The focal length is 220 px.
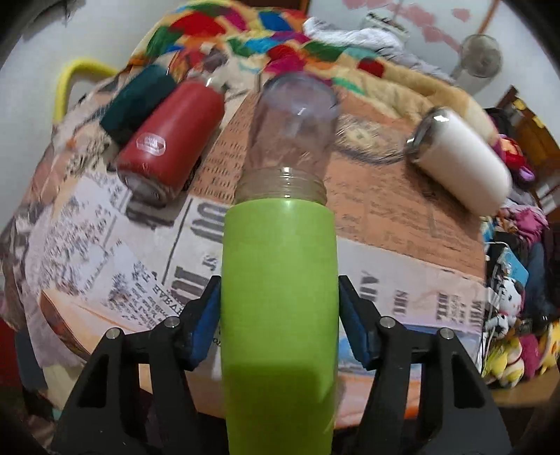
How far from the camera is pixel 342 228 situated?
0.180m

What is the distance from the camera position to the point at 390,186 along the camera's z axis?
20.5 cm

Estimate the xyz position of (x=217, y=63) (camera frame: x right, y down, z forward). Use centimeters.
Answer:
(-12.6, -32.5, 32.7)

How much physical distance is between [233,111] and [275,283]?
20.8 cm

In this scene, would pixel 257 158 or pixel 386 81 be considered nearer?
pixel 257 158

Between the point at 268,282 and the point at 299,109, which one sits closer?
the point at 268,282

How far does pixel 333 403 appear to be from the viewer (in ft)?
0.268

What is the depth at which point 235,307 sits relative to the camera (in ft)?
0.309

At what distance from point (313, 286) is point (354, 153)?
173 mm

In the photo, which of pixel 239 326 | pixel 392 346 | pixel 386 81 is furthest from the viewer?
pixel 386 81

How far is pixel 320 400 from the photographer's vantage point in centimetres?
7.7

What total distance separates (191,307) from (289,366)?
0.167ft

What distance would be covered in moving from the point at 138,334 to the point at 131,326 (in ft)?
0.303

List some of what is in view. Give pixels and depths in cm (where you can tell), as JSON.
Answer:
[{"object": "clear glass", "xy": [294, 137]}, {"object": "white tumbler", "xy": [462, 165]}, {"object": "dark green bottle", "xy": [137, 102], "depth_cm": 15.0}, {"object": "lime green cup", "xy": [280, 315], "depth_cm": 8.7}, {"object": "red bottle", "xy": [172, 140], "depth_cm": 13.5}]

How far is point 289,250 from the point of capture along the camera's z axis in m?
0.095

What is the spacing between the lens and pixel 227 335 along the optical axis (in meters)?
0.094

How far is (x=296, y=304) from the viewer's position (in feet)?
0.292

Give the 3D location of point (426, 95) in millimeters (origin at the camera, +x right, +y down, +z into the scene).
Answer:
(416, -372, 422)
